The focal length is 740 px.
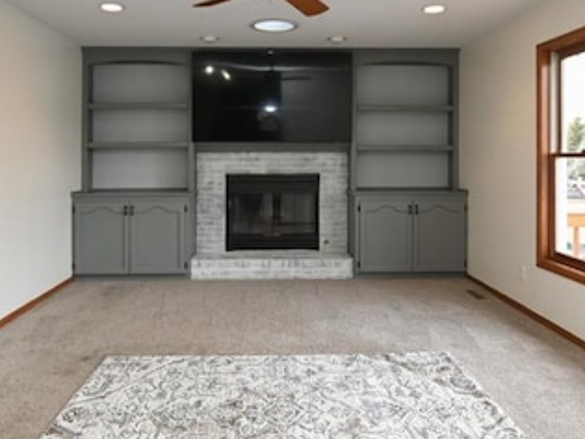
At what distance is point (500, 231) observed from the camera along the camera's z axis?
7.03 meters

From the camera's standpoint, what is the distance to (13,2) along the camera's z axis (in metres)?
6.04

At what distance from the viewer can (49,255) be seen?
7250mm

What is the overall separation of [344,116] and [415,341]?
151 inches

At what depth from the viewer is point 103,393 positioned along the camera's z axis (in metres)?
4.03

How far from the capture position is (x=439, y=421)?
3523mm

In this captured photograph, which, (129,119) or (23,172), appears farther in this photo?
(129,119)

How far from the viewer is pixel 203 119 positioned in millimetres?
8431

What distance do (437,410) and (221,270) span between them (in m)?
4.82

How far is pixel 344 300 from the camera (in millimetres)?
6913

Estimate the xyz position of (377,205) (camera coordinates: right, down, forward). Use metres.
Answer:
(0.96, -0.15, 8.31)

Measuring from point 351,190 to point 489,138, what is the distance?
174cm

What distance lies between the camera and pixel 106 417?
3640 millimetres

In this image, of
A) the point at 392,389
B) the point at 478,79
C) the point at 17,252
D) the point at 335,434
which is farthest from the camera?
the point at 478,79

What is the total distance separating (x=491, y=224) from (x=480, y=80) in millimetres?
1482

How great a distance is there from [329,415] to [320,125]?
5284 millimetres

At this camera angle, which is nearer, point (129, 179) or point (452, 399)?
point (452, 399)

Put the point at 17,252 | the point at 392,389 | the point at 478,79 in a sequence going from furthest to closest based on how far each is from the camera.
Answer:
the point at 478,79
the point at 17,252
the point at 392,389

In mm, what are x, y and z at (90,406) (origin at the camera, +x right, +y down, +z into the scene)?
(-1049, 970, 3810)

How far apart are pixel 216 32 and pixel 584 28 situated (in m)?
3.49

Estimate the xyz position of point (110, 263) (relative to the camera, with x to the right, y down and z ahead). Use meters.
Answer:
(-1.99, 0.49, 8.17)

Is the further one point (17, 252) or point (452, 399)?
point (17, 252)

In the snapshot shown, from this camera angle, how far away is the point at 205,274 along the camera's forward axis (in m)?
8.23
